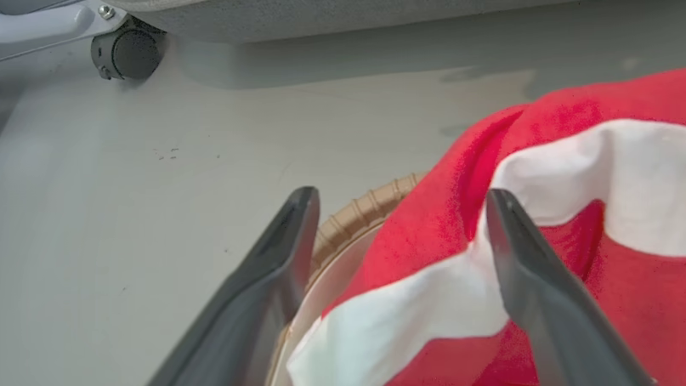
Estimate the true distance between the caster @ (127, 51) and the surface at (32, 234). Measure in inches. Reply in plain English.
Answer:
The actual distance between the caster @ (127, 51) and the surface at (32, 234) is close to 8.1 in.
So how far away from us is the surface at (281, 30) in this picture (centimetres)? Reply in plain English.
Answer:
The camera is separated from the surface at (281, 30) by 32.4 cm.
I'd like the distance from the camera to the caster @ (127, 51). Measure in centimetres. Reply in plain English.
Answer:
From the lens, the caster @ (127, 51) is about 45.3 cm away.
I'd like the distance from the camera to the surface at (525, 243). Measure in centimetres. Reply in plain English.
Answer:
The surface at (525, 243) lies at roughly 8.5 cm from the camera.
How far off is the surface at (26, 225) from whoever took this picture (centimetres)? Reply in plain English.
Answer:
From where the picture was taken, the surface at (26, 225) is about 44.7 cm away.
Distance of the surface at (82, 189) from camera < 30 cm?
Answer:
No.
